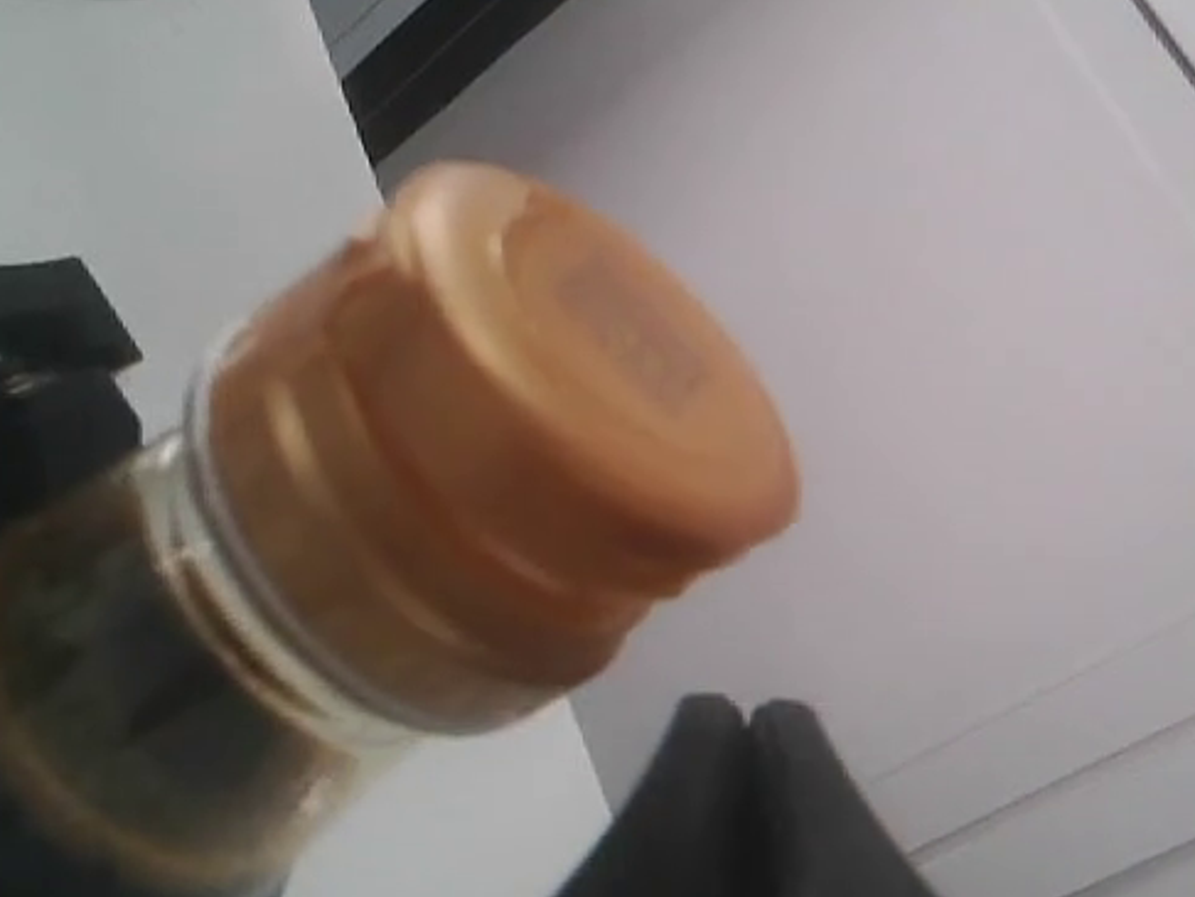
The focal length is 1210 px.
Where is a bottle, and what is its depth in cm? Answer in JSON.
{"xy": [485, 438], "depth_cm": 8.7}
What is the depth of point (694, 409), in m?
0.10
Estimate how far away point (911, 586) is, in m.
0.91
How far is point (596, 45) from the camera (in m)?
1.20
